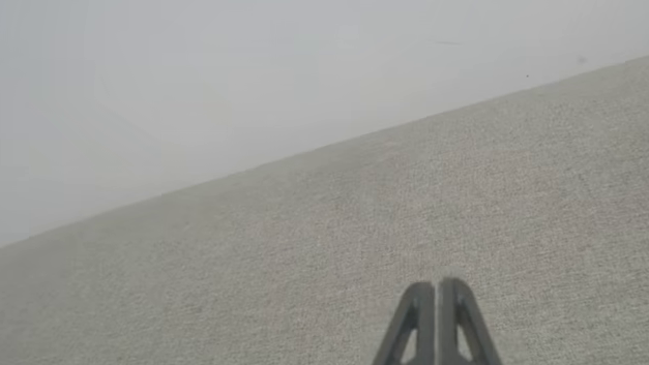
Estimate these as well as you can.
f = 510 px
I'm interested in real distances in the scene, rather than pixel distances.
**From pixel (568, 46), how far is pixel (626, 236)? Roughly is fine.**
Around 437 millimeters, point to point.

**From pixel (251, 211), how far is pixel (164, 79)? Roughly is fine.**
Around 358 millimeters, point to point.

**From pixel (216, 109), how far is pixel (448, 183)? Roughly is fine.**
Around 448 millimeters, point to point.

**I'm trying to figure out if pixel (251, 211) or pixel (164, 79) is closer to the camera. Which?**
Pixel (251, 211), I think.

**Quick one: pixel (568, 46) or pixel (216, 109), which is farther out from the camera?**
I think pixel (216, 109).

